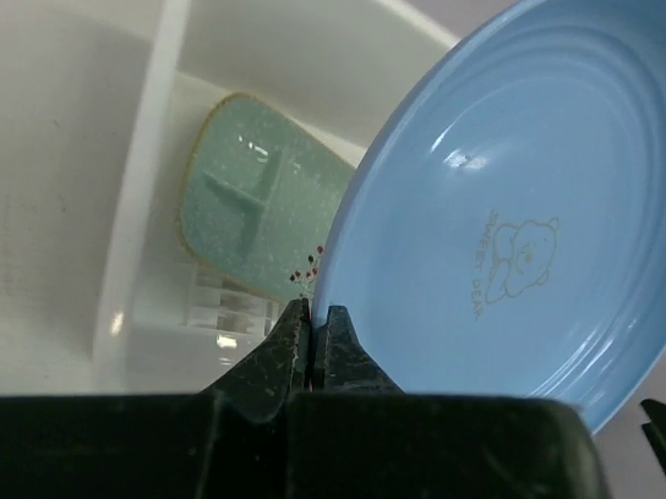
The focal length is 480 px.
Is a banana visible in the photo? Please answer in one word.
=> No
Which is further into the scene, the surface at (x=636, y=460) or the pale green rectangular dish seen at (x=262, y=208)? Answer in JSON.
=> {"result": "surface at (x=636, y=460)"}
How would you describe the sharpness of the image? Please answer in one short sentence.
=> The image is somewhat soft and blurry overall.
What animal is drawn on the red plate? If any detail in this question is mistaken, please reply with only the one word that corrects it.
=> Blue
Tell me if the surface at (x=22, y=267) is farther away than the surface at (x=587, y=369). Answer in JSON.
=> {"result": true}
